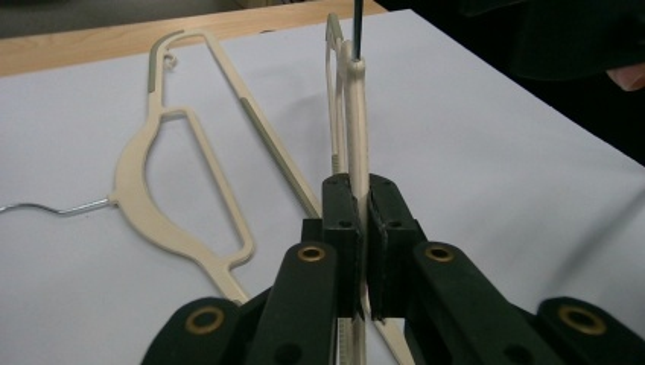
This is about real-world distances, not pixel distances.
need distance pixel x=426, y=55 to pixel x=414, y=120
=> 156mm
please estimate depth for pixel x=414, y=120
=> 356mm
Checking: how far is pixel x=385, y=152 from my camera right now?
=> 315mm
